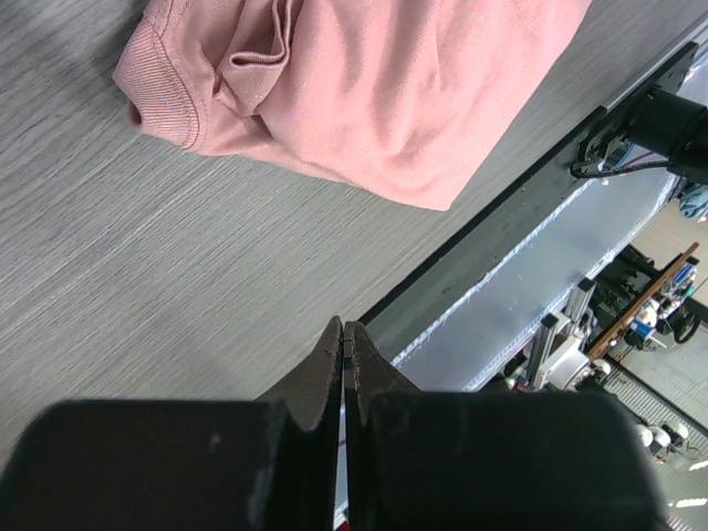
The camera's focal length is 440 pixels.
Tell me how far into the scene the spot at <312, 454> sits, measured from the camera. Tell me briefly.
Somewhere near 4.7 centimeters.
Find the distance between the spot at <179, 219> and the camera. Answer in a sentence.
It's roughly 22.3 centimeters from the lens.
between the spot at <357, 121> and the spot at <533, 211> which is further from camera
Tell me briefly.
The spot at <533, 211>.
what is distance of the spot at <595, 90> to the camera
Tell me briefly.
About 43.4 centimeters.
